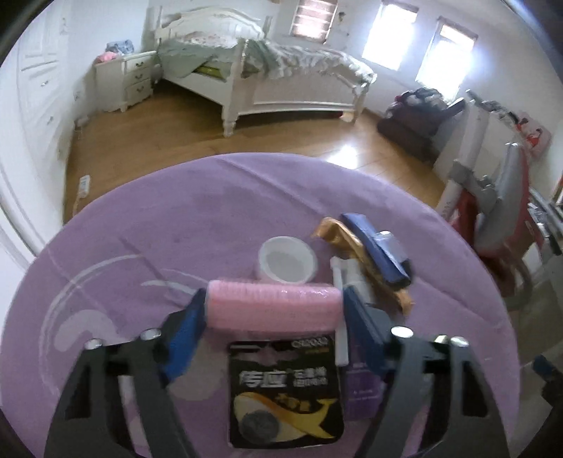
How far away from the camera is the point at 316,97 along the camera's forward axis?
168.7 cm

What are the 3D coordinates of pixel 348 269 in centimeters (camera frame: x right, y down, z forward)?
(5.1, 2.4, 14.5)

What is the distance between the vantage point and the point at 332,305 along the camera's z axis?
0.107m

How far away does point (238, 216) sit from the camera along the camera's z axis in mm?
163

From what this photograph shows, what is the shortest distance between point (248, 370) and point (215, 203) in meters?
0.122

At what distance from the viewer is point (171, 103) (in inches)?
67.84

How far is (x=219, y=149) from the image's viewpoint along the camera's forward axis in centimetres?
129.0

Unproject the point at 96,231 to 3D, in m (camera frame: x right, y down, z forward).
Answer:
(-0.135, -0.003, 0.121)

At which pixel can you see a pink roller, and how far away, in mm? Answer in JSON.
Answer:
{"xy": [274, 305], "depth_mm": 104}

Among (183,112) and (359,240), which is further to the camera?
(183,112)

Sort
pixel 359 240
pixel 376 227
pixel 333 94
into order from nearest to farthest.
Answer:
pixel 359 240 → pixel 376 227 → pixel 333 94

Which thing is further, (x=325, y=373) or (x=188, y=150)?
(x=188, y=150)

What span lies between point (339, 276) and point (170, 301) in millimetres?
109

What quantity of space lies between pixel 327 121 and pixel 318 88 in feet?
1.638

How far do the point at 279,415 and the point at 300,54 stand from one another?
181.4cm

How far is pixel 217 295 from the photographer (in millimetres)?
103

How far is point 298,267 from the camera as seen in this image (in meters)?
0.136

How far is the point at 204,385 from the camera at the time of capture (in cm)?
8.9
